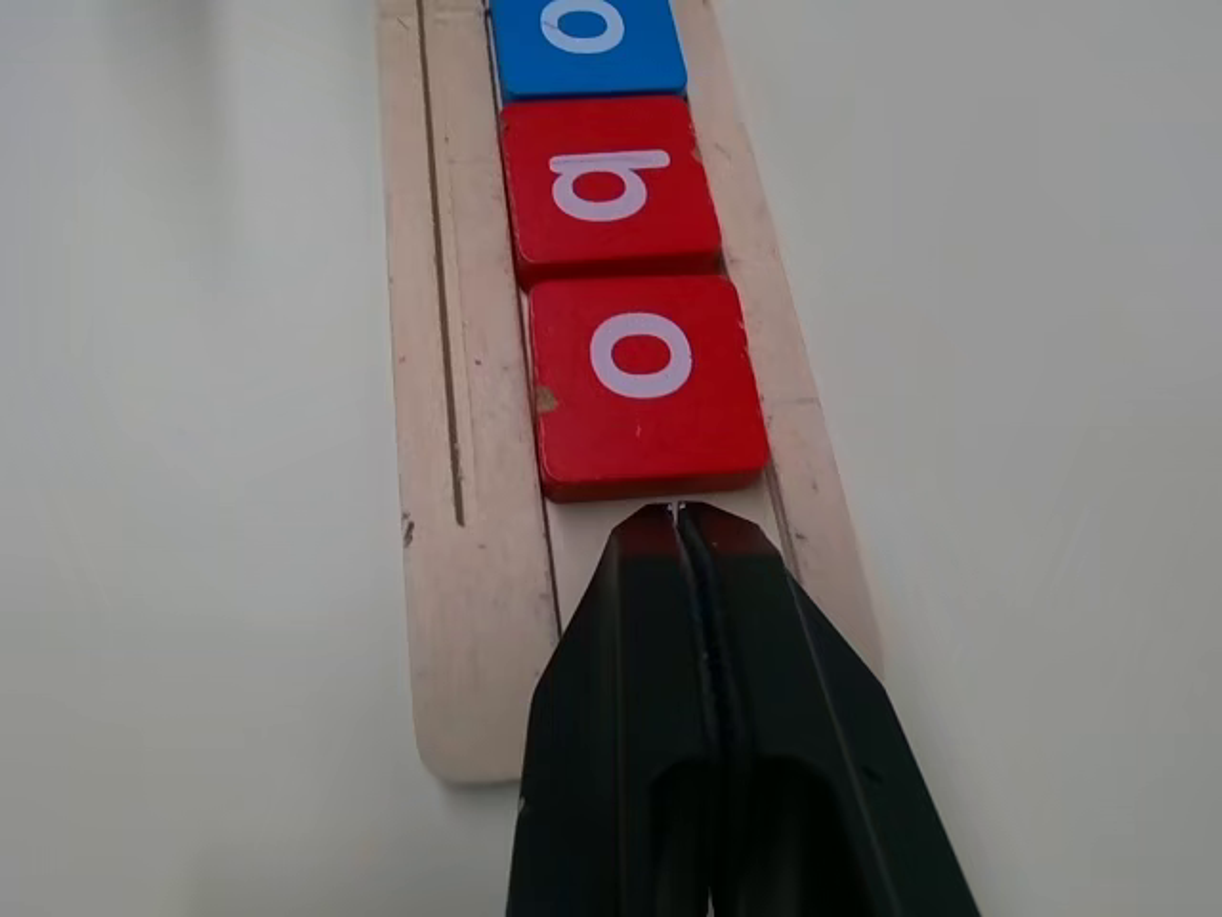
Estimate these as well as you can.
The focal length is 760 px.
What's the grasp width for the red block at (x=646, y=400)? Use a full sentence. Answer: The red block at (x=646, y=400) measures 29 mm across.
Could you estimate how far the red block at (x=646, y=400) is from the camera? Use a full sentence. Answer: The z-distance from the camera to the red block at (x=646, y=400) is 99 mm.
